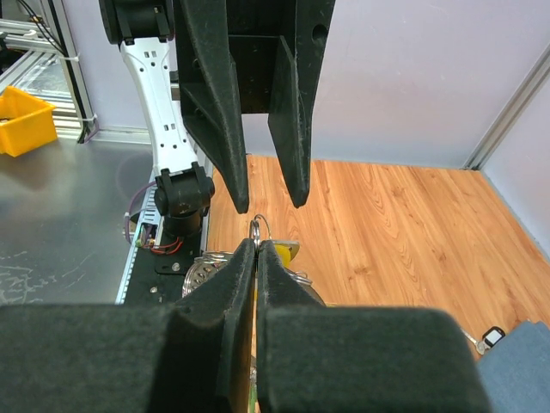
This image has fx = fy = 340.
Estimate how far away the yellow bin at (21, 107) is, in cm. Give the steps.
Actual span ≈ 12.7 cm
Edge pixels: (28, 94), (28, 151)
Span in the image = 151 − 94 = 57 px
Distance from the camera = focal length × actual span / span in the image = 340 × 12.7 / 57 = 75.8 cm
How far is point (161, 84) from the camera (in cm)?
48.3
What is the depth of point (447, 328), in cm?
3.3
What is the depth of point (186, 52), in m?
0.17
